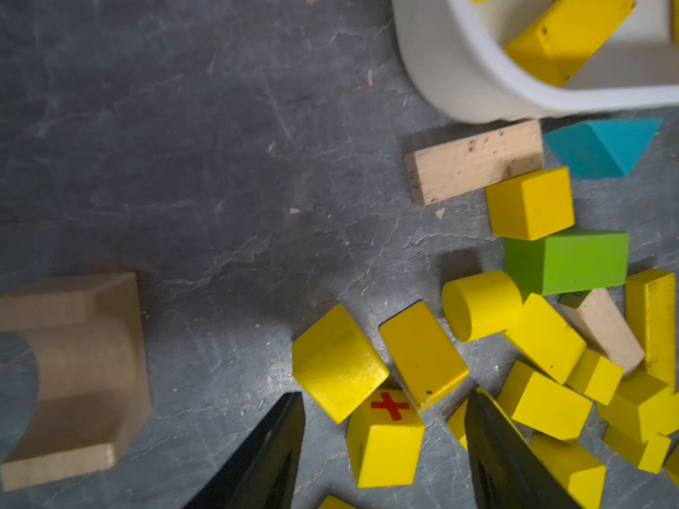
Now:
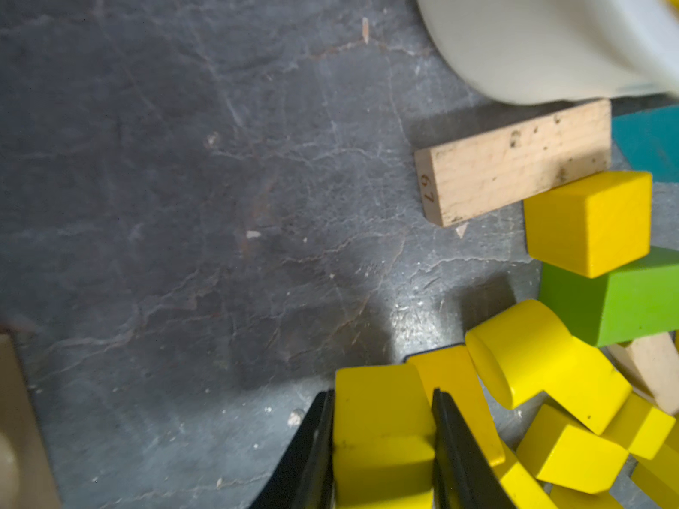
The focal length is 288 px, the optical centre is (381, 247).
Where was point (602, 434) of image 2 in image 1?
[564, 384]
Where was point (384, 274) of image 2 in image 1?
[385, 244]
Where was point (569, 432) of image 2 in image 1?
[535, 379]
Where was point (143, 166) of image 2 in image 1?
[227, 163]
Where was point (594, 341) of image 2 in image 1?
[541, 291]
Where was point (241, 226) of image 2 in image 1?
[287, 204]
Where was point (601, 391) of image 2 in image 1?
[559, 345]
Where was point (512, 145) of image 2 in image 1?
[470, 149]
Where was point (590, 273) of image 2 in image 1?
[531, 237]
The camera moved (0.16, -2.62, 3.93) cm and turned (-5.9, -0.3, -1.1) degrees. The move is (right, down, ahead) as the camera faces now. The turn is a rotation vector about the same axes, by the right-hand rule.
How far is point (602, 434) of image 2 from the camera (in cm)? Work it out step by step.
In image 1: (564, 384)
Lens distortion: small, but non-square pixels can throw off triangulation
Estimated depth ≈ 14.8 cm
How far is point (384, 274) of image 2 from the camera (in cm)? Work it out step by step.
In image 1: (385, 244)
Lens distortion: small
Corrected for the turn = (385, 244) rotated by (5.9, 0.3, 1.1) degrees = (387, 214)
Shift in y = 214 − 274 = -60 px
Pixels from centre = 214 − 247 = -33 px
Depth = (focal length × move down − pixels from centre × move ahead) ÷ shift = (288 × (-2.62) − (-33) × 3.93) ÷ (-60) = (-754.56 − (-129.69)) ÷ (-60) = -624.87 ÷ (-60) = 10.4 cm
